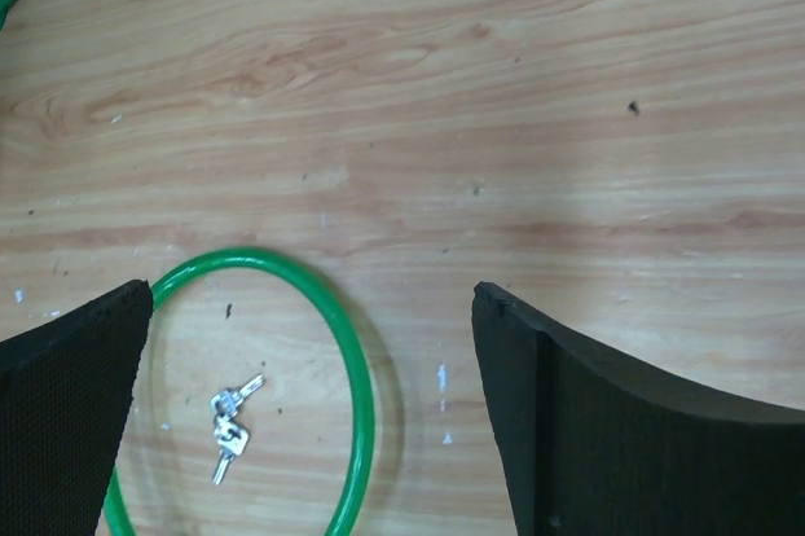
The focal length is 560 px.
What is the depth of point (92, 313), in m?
0.113
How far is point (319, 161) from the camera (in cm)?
34.0
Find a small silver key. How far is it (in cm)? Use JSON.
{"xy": [227, 403], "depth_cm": 34.8}
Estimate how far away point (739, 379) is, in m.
0.252
